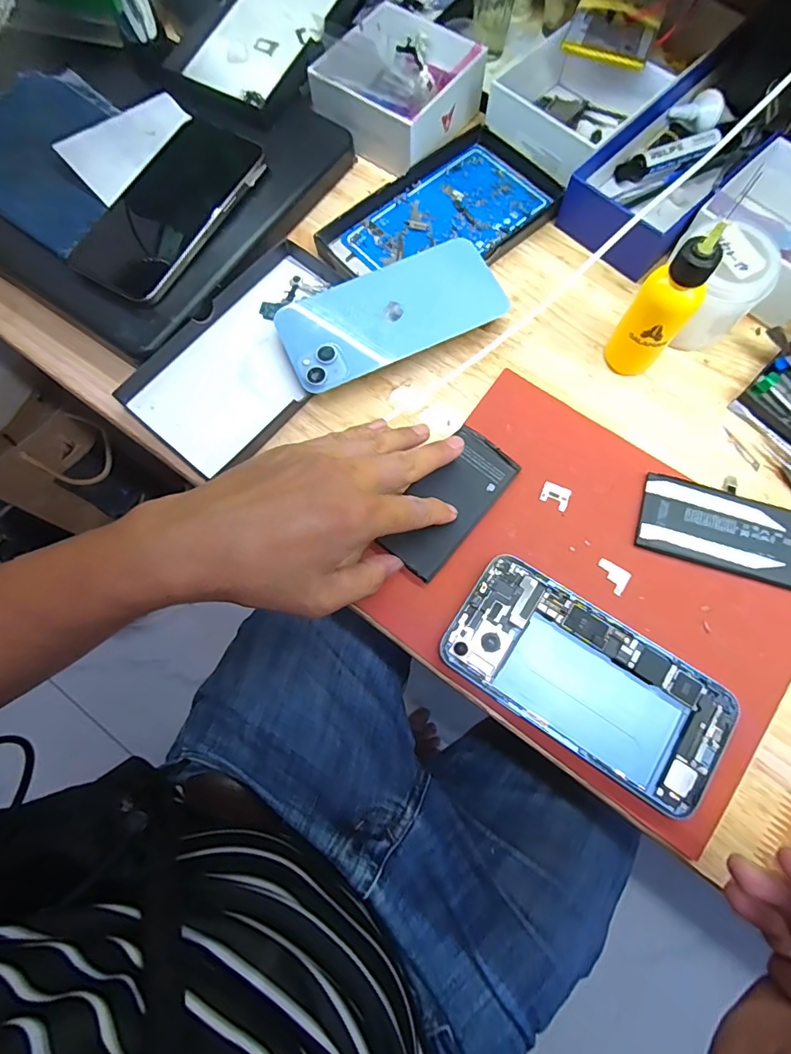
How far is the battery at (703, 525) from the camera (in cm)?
29.9
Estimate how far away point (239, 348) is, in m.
0.339
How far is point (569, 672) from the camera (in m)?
0.271
